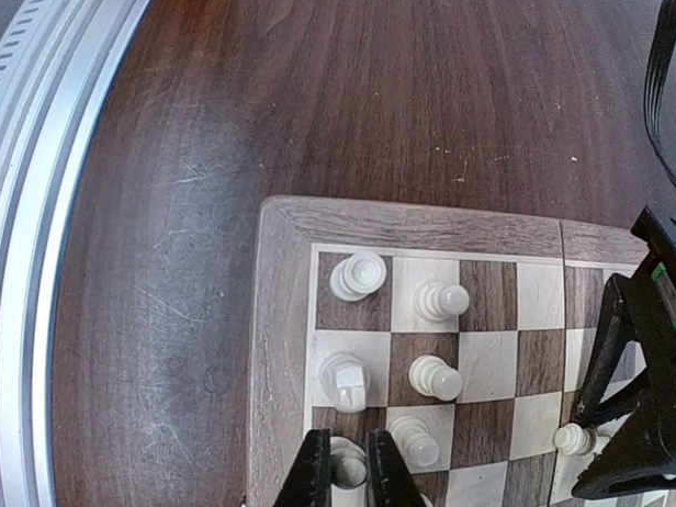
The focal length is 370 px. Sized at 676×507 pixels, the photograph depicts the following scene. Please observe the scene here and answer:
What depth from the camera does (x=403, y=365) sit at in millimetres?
142

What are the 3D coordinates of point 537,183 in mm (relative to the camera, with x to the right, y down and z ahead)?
(116, -40, 193)

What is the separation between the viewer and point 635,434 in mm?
75

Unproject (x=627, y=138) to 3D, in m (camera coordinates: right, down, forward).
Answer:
(0.219, -0.086, 0.213)

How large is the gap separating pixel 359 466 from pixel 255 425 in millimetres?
58

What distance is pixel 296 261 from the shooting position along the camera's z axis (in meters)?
0.145

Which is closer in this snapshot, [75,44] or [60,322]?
[60,322]

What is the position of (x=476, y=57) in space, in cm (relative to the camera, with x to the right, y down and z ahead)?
(8.9, -12.6, 20.5)

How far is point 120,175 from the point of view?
167 mm

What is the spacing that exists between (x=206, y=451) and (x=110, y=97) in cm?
19.6

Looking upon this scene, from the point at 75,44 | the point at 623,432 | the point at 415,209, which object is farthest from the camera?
the point at 75,44

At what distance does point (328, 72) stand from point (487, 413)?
0.621 ft

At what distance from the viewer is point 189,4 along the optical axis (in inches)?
7.49

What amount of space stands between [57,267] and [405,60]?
225 mm

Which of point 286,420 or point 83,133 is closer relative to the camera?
point 286,420

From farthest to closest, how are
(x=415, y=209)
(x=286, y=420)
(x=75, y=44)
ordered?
(x=75, y=44) → (x=415, y=209) → (x=286, y=420)

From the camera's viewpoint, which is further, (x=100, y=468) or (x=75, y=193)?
(x=75, y=193)

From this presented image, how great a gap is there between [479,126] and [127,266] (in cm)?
20.2

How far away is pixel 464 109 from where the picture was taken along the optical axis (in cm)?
19.6

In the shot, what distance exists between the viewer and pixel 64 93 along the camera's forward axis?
0.169 m

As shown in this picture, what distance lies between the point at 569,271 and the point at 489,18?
187 mm

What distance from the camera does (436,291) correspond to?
13.1 cm

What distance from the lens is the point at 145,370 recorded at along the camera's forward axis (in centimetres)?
15.3
